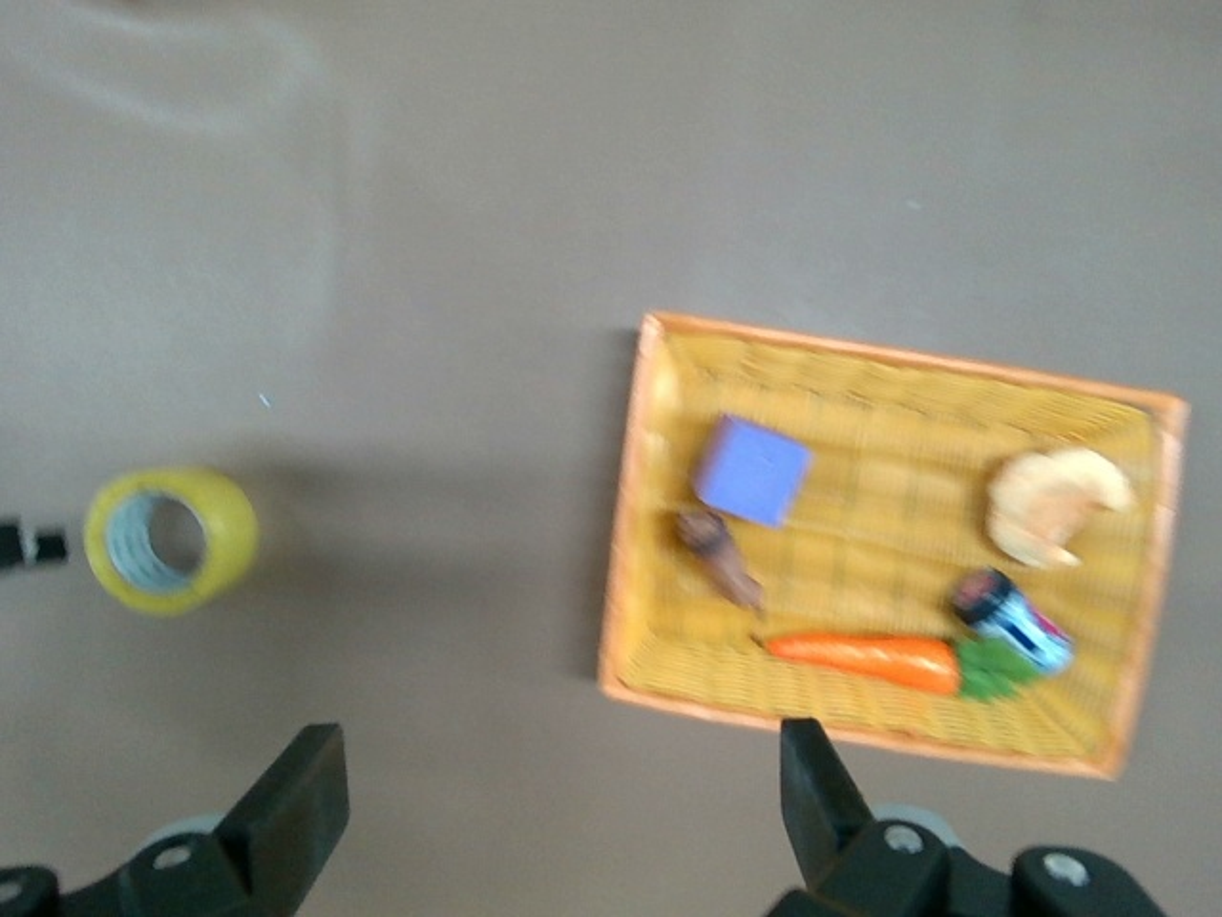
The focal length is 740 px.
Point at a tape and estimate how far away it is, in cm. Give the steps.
Location: (125, 562)
Edges: (139, 472), (204, 602)
Size in pixels = √((204 − 139)² + (602 − 472)²) = 145 px
Actual size ≈ 11.1 cm
Depth = focal length × actual size ÷ size in pixels = 740 × 11.1 ÷ 145 = 56.6 cm
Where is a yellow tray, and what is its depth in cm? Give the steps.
Location: (905, 428)
Edges: (617, 505), (1162, 591)
Size in pixels = √((1162 − 617)² + (591 − 505)²) = 552 px
Actual size ≈ 40.1 cm
Depth = focal length × actual size ÷ size in pixels = 740 × 40.1 ÷ 552 = 53.8 cm
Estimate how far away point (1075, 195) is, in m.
0.573
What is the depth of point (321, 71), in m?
0.580
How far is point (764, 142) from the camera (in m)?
0.575
